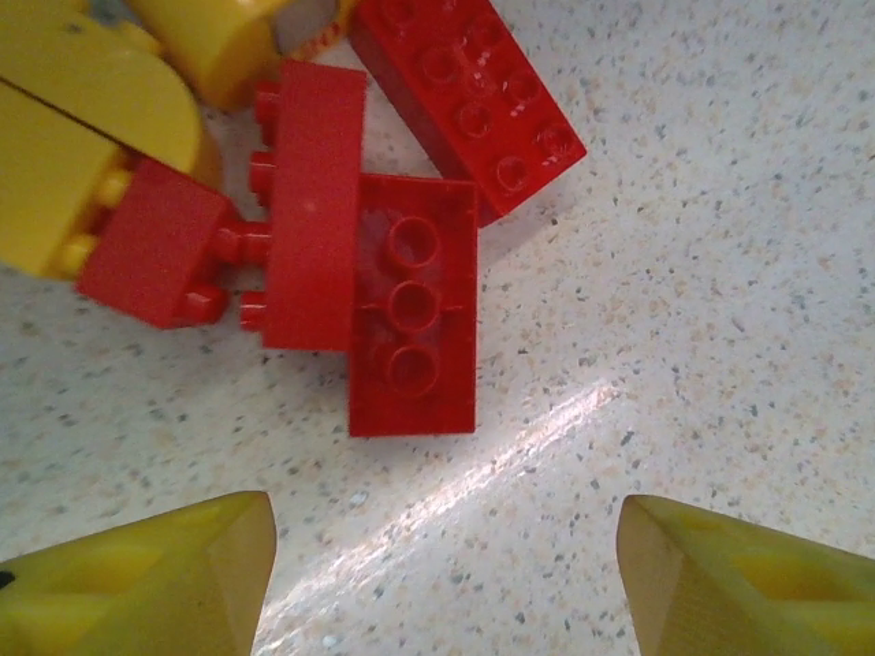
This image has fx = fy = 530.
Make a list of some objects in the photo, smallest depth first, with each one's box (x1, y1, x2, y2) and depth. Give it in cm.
1. yellow toy brick: [0, 82, 130, 279]; 10.6 cm
2. yellow toy brick: [0, 0, 221, 187]; 10.7 cm
3. red toy brick: [77, 159, 264, 328]; 11.0 cm
4. yellow toy brick: [127, 0, 358, 111]; 11.1 cm
5. red toy brick: [241, 62, 366, 351]; 11.7 cm
6. red toy brick: [350, 0, 587, 226]; 13.3 cm
7. red toy brick: [350, 175, 479, 437]; 13.3 cm

